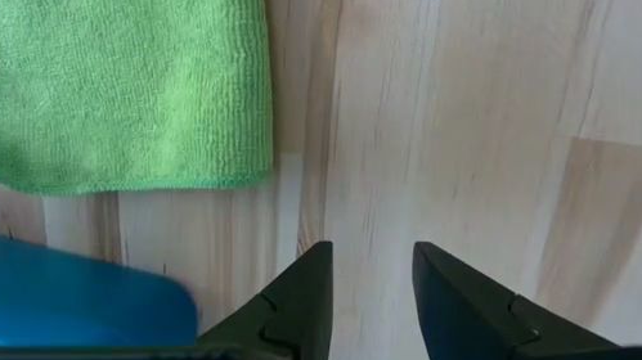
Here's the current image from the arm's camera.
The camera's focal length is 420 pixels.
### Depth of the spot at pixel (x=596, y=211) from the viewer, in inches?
6 in

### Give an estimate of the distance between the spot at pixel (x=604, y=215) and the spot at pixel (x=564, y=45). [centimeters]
6 cm

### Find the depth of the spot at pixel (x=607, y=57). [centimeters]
13 cm

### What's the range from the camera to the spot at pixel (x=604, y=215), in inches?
6 in

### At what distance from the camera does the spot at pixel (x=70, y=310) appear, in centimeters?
16 cm

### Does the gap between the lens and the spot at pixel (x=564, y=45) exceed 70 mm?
yes

